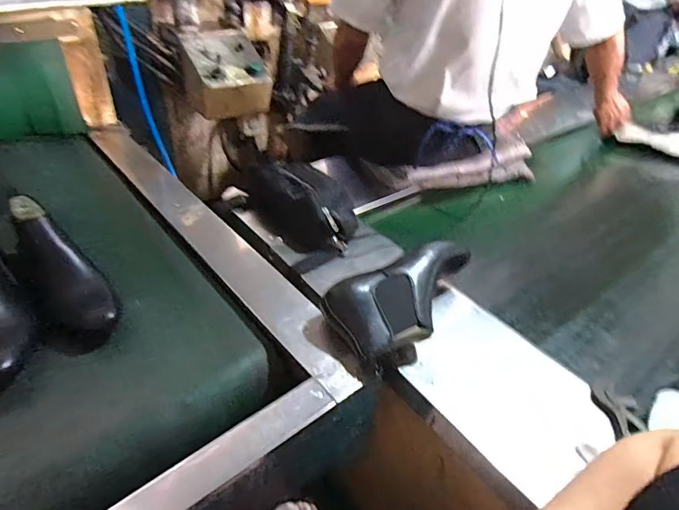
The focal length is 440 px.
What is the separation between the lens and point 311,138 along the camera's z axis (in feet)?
4.304

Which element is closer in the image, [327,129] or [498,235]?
[498,235]

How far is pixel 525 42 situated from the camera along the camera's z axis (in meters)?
0.868

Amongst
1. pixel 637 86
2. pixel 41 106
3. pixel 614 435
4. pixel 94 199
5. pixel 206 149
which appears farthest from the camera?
pixel 637 86

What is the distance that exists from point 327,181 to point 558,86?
1627 mm

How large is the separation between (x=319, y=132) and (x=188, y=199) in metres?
0.536

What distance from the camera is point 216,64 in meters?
1.369

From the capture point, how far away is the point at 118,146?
1.067 metres

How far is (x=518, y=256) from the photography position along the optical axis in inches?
35.90

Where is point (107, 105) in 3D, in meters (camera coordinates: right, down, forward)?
(-0.609, -0.392, 1.136)

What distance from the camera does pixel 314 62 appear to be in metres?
1.557

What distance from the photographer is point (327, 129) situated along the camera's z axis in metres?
1.267

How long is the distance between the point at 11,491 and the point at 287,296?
405 mm

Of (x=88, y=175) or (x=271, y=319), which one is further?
(x=88, y=175)

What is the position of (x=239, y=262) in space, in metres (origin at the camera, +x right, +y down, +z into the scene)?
(-0.167, 0.013, 0.725)

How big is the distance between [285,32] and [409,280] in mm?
1284

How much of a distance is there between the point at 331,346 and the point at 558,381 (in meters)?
0.333

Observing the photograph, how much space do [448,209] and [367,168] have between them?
0.216m

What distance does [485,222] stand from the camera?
97.4cm

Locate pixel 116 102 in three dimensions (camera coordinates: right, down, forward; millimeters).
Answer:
(-605, -413, 1173)

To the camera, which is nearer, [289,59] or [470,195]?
[470,195]

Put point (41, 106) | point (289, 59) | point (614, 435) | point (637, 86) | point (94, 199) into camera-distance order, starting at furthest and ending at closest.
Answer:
point (637, 86) → point (289, 59) → point (41, 106) → point (94, 199) → point (614, 435)

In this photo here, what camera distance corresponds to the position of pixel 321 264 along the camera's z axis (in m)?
0.793
